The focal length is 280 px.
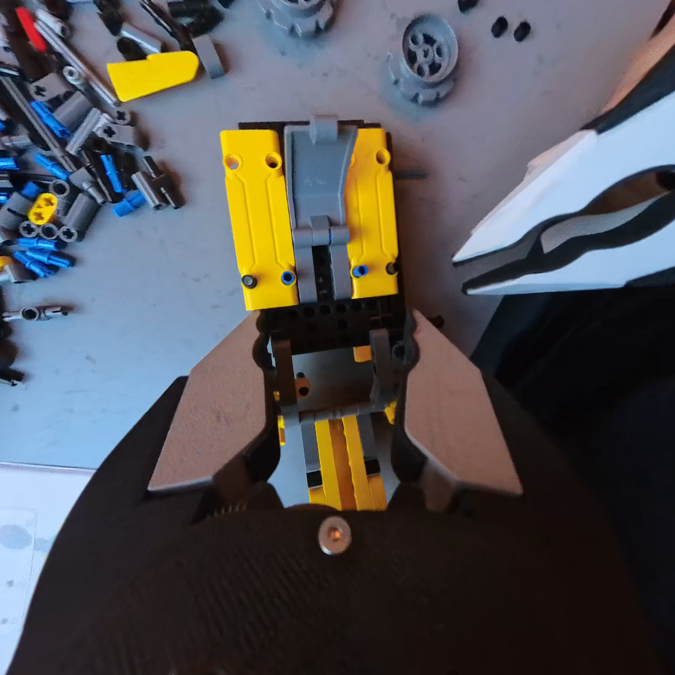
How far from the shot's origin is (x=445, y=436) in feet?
0.23

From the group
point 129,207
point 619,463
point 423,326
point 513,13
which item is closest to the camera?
point 423,326

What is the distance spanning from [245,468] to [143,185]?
142mm

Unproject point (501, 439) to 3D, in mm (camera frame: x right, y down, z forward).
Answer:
(41, 25, 71)

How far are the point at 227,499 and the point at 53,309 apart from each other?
5.55 inches

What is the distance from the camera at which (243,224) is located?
118 mm

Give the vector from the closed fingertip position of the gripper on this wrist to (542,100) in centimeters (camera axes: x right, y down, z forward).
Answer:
(12.1, -12.5, 1.5)

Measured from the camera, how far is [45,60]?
12.4cm

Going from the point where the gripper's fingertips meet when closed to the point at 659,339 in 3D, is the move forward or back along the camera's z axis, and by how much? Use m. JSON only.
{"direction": "forward", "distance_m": 0.059}

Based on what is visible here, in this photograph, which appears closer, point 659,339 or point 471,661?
point 471,661

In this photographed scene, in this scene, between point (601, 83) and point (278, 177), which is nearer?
point (278, 177)

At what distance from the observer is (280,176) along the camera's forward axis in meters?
0.12

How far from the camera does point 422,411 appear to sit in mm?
78

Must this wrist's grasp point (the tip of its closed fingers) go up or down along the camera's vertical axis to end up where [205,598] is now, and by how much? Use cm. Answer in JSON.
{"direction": "down", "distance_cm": 5.4}

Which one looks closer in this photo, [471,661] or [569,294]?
[471,661]

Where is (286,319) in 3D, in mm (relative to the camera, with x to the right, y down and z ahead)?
(-24, -8, 133)

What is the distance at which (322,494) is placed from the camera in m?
0.13

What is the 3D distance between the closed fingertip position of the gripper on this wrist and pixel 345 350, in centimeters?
2.7

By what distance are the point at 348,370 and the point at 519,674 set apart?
13.4cm

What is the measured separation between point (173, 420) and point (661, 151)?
18.1 centimetres

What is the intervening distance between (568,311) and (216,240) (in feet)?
1.00

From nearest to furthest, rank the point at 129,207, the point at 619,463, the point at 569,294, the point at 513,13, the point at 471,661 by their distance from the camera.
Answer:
1. the point at 471,661
2. the point at 129,207
3. the point at 513,13
4. the point at 619,463
5. the point at 569,294

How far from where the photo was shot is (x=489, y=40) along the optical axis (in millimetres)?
158

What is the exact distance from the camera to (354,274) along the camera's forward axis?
0.13m

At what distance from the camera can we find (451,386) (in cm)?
8.6

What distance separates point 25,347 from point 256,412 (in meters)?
0.15

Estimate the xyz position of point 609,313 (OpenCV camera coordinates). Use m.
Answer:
(0.234, -0.021, 0.244)
